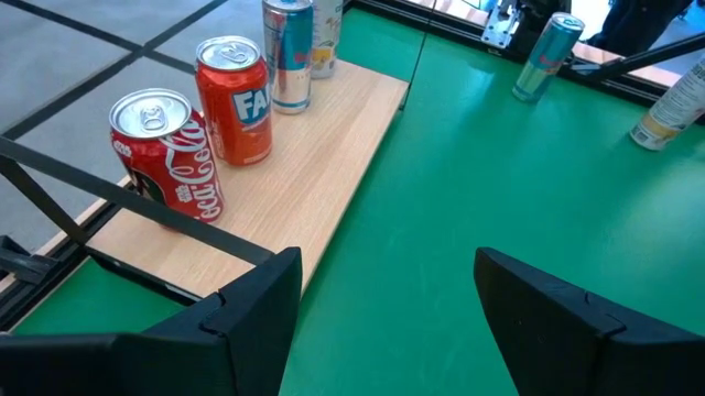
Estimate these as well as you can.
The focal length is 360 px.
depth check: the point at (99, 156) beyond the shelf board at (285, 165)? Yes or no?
yes
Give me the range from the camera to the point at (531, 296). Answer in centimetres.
7.8 centimetres
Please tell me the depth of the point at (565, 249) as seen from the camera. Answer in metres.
0.463 metres
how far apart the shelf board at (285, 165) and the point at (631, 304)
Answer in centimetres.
44.0 centimetres
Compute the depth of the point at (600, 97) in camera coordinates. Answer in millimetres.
698 millimetres
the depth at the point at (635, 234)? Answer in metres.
0.489 metres
